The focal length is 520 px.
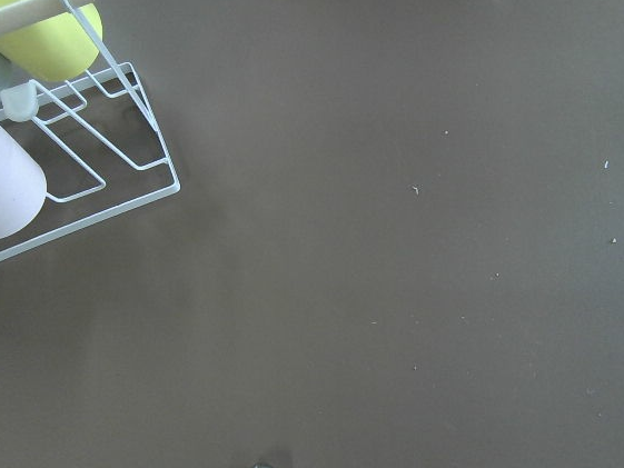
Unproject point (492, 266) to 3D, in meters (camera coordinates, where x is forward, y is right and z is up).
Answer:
(0.444, 0.156, -0.028)

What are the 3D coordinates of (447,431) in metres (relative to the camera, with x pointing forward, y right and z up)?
(0.408, 0.109, -0.159)

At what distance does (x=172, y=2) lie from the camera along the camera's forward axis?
51.8cm

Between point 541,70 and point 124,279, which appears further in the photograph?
point 541,70

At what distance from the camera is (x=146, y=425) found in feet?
1.355

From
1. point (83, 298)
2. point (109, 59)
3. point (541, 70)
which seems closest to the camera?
point (109, 59)

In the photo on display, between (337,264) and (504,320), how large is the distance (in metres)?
0.149

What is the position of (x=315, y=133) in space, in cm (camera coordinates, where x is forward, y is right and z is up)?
(47.9, 0.3, 9.2)

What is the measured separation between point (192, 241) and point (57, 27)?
188 millimetres

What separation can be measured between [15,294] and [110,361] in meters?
0.103

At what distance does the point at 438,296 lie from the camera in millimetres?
437

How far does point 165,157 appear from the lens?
0.473 meters

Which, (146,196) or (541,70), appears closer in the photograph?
(146,196)

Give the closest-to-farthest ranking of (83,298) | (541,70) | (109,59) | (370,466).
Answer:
(109,59)
(370,466)
(83,298)
(541,70)

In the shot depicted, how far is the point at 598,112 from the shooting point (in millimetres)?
481

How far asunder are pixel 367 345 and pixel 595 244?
0.220m

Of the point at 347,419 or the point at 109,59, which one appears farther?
the point at 347,419

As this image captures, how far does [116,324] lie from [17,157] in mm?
156

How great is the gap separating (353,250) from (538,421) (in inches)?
8.09

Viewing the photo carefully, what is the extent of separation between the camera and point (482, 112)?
482 mm

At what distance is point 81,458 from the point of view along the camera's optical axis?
1.335ft

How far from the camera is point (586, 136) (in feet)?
1.558

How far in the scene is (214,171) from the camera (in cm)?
47.1
